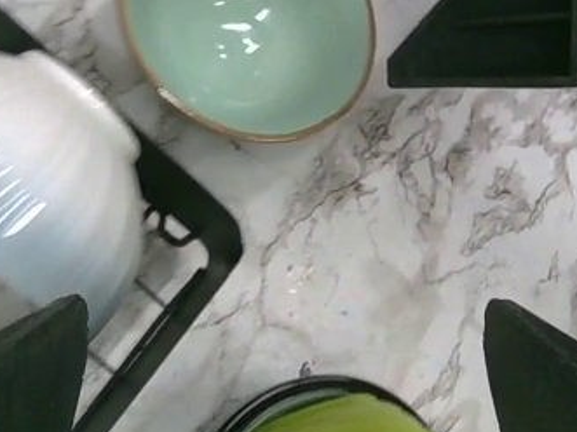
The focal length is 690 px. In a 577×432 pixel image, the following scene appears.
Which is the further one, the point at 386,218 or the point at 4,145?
the point at 386,218

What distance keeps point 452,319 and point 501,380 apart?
26.3 cm

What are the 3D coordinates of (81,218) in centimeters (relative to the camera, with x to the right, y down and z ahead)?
(-6.1, 0.1, 20.5)

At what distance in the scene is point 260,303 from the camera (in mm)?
345

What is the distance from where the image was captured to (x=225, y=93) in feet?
1.180

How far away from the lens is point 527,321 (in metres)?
0.123

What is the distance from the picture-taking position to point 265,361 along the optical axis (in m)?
0.340

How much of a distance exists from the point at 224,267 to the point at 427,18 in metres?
0.127

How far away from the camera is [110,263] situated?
0.218m

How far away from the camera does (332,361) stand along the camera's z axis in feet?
1.162

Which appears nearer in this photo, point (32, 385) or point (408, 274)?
point (32, 385)

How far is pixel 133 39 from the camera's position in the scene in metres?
0.277

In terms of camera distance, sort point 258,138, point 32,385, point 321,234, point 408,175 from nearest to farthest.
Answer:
point 32,385, point 258,138, point 321,234, point 408,175

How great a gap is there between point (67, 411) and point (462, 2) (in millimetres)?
202

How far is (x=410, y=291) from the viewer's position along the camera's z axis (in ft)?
1.248

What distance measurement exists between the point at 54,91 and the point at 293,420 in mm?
145

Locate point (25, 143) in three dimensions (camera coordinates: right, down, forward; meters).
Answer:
(-0.075, -0.021, 0.199)

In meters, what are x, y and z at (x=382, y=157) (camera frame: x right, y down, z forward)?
(0.054, -0.033, 0.389)

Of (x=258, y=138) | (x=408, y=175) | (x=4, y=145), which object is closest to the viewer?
(x=4, y=145)

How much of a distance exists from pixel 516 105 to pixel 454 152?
6.4cm

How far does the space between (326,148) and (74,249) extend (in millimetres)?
199

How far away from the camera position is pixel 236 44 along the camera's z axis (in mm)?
364

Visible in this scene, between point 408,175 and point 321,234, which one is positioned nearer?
point 321,234
